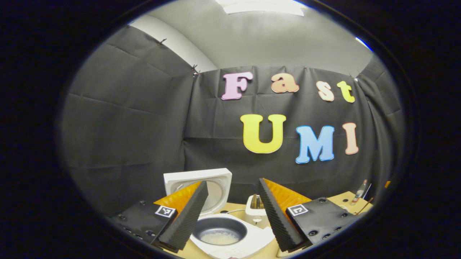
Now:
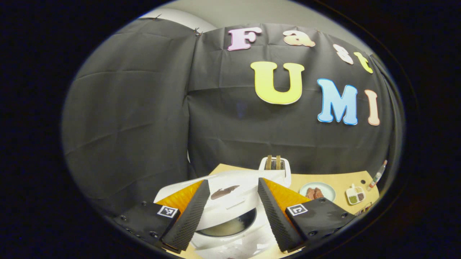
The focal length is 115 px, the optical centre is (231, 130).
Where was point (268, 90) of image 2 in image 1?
[254, 142]
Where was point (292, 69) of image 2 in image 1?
[275, 121]
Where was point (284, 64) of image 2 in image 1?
[269, 116]
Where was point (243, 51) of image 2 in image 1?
[235, 101]
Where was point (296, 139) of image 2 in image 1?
[278, 179]
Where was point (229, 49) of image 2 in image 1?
[222, 98]
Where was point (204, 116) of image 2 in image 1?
[198, 160]
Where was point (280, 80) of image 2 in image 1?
[264, 131]
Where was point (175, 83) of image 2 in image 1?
[174, 128]
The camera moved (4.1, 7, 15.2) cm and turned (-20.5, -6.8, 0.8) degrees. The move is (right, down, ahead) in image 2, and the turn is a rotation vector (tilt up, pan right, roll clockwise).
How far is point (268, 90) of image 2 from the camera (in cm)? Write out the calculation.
In image 1: (254, 142)
Lens distortion: too large to triangulate
Depth by eye ~ 63.3 cm
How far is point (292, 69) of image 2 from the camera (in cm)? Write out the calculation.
In image 1: (275, 121)
Lens distortion: too large to triangulate
Depth by eye ~ 54.7 cm
